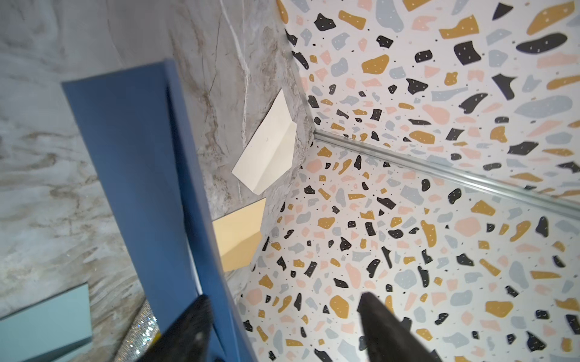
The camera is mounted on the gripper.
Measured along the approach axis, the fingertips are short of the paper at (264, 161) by 42.1cm.
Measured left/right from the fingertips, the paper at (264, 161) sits 5.4cm to the left.
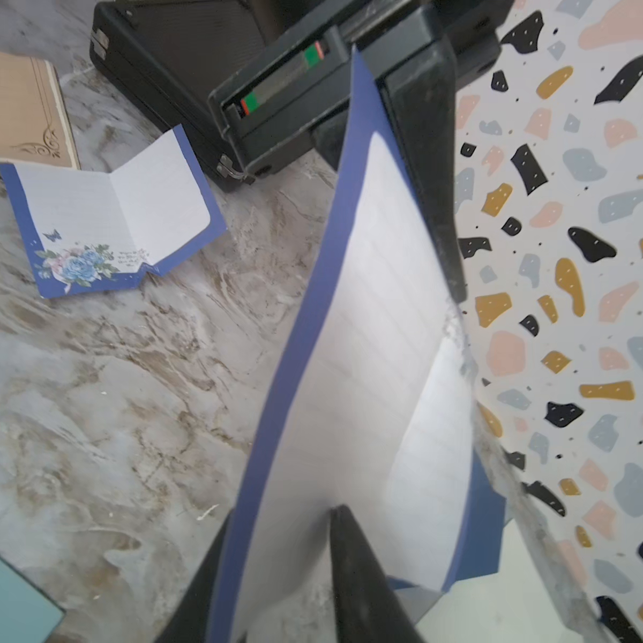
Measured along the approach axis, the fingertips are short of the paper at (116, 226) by 26.3cm.
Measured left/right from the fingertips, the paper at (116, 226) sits 16.2cm to the left.
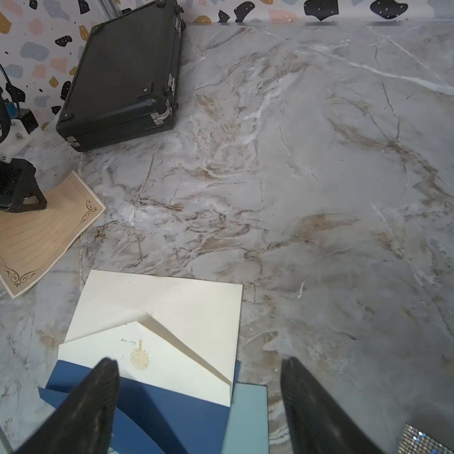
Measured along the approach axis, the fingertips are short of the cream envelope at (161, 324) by 15.6cm.
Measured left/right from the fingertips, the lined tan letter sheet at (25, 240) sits 28.4cm to the left.
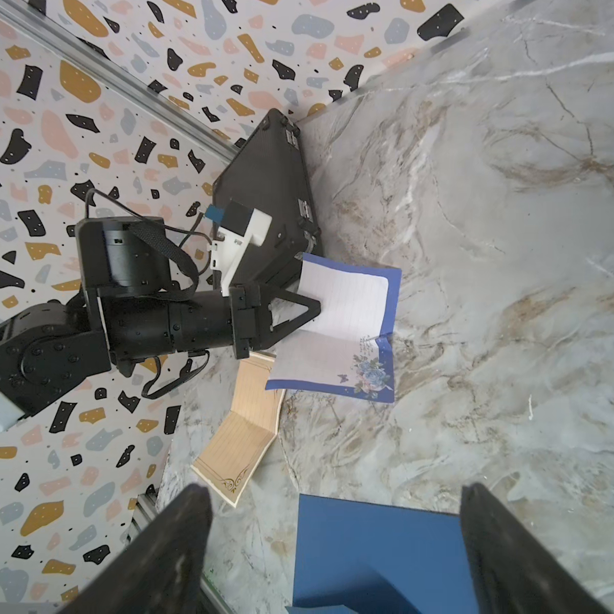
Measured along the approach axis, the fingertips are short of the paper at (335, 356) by 25.5cm.
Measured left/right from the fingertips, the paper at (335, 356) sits 0.4cm to the left.
